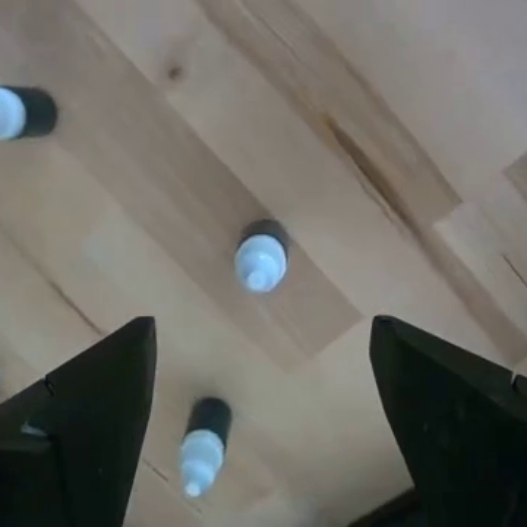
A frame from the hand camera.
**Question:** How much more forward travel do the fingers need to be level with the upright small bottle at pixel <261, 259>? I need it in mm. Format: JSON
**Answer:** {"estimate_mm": 51}

